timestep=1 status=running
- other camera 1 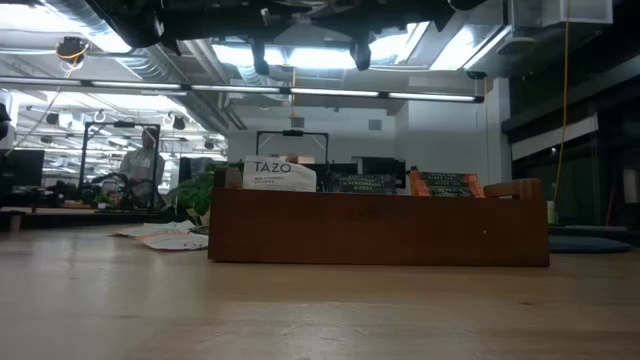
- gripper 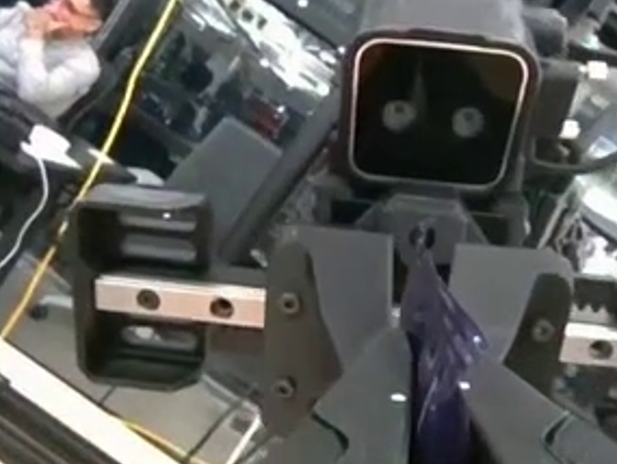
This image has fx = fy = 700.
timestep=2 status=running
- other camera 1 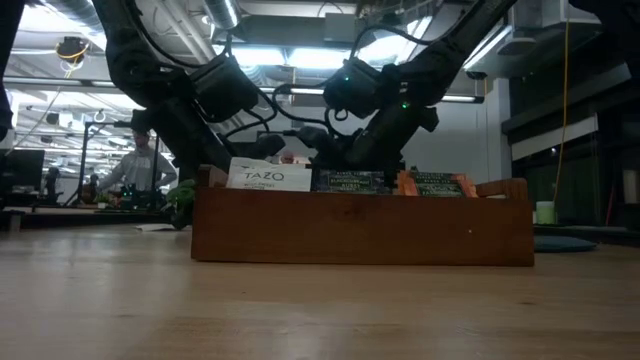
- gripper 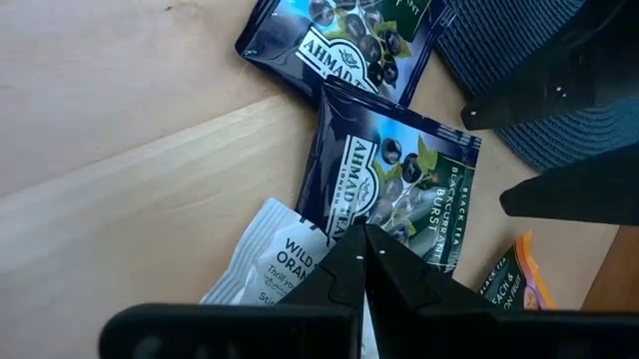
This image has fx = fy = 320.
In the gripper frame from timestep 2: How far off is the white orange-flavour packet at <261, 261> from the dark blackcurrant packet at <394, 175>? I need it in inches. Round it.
2
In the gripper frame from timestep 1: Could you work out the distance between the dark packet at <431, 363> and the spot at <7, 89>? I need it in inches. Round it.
91
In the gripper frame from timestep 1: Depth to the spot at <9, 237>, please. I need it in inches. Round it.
77
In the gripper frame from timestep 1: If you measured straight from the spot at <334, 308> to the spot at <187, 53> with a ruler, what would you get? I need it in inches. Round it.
129
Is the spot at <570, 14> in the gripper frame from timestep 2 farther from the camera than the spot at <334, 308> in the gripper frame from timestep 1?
Yes
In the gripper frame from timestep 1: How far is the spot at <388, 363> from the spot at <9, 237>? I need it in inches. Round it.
80
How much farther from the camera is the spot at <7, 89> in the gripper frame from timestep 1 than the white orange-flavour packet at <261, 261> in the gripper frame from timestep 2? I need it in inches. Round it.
82
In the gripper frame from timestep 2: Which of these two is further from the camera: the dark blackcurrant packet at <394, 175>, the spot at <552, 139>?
spot at <552, 139>
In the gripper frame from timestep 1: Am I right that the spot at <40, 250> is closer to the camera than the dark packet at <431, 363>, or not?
No
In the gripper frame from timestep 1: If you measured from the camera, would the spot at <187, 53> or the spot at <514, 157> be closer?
spot at <514, 157>
